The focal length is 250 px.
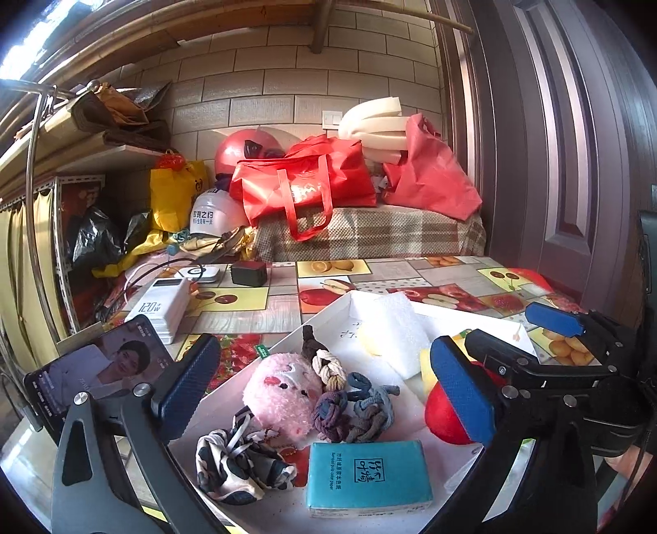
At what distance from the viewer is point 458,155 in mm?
814

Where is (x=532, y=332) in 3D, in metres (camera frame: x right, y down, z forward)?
(0.319, 0.097, 0.284)

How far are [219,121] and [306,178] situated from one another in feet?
1.87

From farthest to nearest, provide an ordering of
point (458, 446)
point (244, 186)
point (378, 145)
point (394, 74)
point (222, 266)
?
point (394, 74), point (378, 145), point (244, 186), point (222, 266), point (458, 446)

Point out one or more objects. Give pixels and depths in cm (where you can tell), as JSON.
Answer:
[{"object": "white tray", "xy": [329, 316], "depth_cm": 30.4}, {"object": "blue tissue pack", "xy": [368, 477], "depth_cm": 10.7}, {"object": "knotted hair ties", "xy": [353, 411]}, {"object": "pink fluffy toy", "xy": [279, 394], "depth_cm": 15.7}]

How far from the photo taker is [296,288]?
1.502ft

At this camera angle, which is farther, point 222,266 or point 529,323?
point 222,266

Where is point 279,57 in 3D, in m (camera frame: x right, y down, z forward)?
(-0.197, -0.910, 0.792)

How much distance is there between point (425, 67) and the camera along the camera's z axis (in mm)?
853

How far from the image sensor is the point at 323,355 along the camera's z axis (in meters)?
0.20

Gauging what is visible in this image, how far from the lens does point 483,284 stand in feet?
1.52

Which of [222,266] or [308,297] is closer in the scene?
[308,297]

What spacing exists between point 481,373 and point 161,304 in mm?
350

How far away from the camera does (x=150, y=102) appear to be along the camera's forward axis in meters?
0.66

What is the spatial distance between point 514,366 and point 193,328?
35.3cm

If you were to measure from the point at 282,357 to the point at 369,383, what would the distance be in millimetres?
73

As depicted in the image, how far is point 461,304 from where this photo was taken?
0.39 meters

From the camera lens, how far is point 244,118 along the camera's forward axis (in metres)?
0.87
